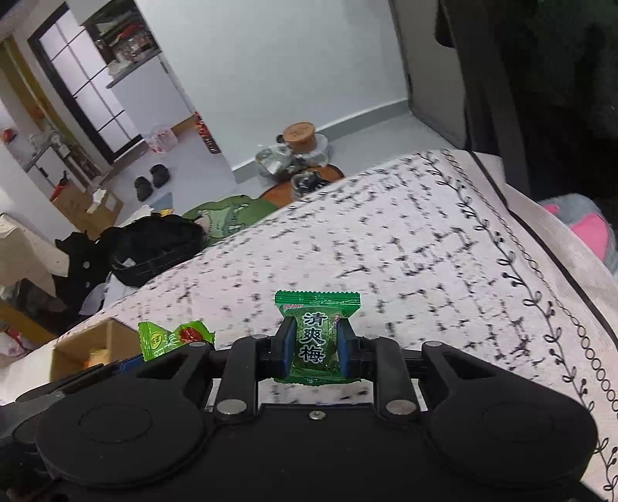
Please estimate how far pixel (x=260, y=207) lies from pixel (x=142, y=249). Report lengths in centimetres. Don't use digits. Forty-nine centimetres.
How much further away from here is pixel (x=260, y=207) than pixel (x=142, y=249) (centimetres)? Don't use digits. Twenty-one centimetres.
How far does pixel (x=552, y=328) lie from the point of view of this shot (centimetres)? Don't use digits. Seventeen centimetres.
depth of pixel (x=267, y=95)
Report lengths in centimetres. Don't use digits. One hundred eight centimetres.
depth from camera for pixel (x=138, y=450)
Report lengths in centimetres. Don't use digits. Four centimetres.
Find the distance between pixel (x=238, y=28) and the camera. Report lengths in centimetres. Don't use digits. Eighty-two centimetres.
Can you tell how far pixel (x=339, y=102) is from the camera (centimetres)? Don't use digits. One hundred eighteen centimetres.
